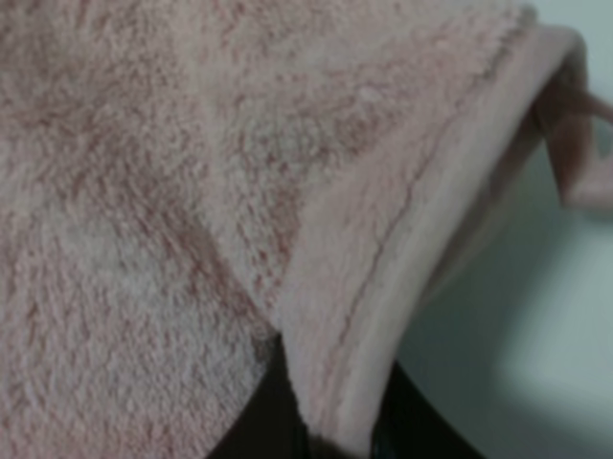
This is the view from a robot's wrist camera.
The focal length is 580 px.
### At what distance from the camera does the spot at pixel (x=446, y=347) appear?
12.6 cm

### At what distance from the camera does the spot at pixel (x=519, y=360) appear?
12.3 cm

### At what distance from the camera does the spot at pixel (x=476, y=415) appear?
12.4 cm

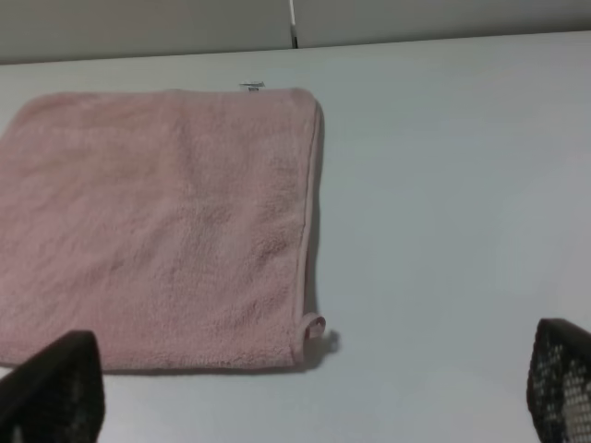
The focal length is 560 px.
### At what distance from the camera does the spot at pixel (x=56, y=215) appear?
50.9 cm

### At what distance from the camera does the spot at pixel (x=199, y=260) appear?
46.1 cm

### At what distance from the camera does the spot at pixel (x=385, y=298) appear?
43.1 cm

